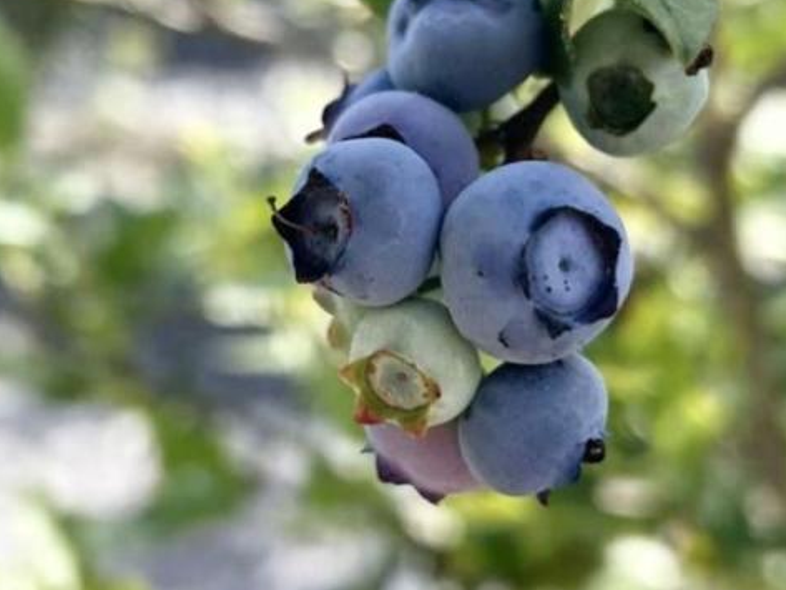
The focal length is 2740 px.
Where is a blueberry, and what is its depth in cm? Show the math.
Location: (532, 261)
Edges: (532, 361), (534, 162)
Span in pixels = sqrt((534 - 532)**2 + (361 - 162)**2) = 199 px
Real span ~ 1.6 cm
Distance = focal length * real span / span in pixels = 2740 * 1.6 / 199 = 22.0 cm
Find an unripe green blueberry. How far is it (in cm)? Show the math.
Location: (628, 87)
Edges: (582, 27), (675, 140)
Span in pixels = sqrt((675 - 582)**2 + (140 - 27)**2) = 146 px
Real span ~ 1.2 cm
Distance = focal length * real span / span in pixels = 2740 * 1.2 / 146 = 22.5 cm
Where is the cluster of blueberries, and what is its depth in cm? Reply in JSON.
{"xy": [477, 235], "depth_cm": 21.7}
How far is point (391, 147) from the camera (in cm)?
22.0
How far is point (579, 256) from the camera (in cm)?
21.7
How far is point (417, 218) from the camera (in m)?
0.219
